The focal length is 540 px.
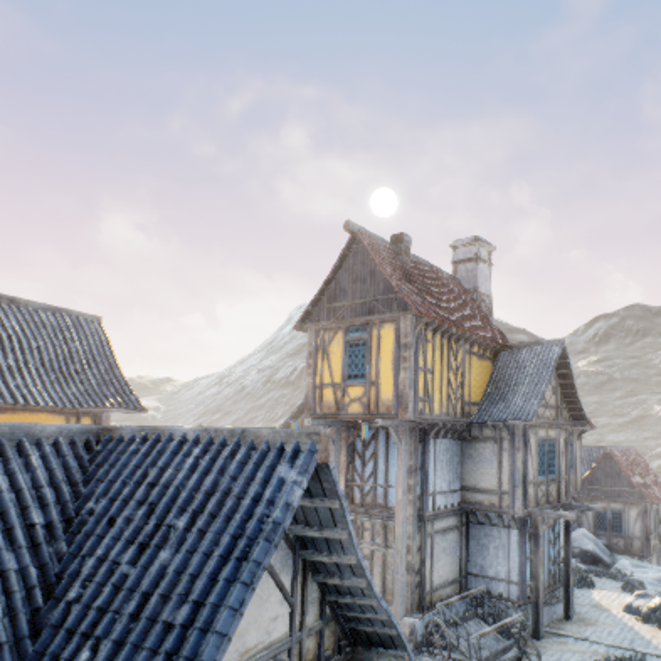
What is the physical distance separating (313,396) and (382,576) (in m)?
6.24

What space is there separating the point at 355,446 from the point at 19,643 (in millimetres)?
14263

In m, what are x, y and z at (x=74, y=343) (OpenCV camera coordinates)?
(-7.30, 0.52, 17.17)

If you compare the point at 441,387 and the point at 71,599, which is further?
the point at 441,387

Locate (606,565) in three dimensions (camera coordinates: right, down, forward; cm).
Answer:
(1354, 1160, 2379)

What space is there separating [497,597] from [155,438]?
15190 millimetres

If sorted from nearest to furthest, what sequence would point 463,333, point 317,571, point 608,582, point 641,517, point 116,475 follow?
point 116,475 → point 317,571 → point 463,333 → point 608,582 → point 641,517

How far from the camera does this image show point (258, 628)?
560 cm

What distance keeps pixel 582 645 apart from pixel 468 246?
15407 mm

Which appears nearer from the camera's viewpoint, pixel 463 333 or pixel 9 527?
pixel 9 527

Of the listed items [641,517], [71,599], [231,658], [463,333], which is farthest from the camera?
[641,517]

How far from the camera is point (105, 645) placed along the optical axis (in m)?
4.44

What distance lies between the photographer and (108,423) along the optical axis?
647 inches

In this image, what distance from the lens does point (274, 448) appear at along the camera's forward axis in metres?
5.49

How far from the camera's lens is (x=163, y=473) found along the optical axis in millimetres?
5807

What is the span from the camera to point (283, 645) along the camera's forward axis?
587 cm

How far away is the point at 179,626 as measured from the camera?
4.22 meters

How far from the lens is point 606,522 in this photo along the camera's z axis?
93.2ft

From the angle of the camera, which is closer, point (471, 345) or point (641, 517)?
point (471, 345)

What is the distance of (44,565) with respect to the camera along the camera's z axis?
5234 millimetres

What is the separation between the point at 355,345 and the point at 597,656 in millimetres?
11894

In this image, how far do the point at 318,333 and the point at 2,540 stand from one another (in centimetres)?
1308

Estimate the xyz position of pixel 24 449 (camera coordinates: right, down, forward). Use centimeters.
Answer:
(-308, 127, 600)
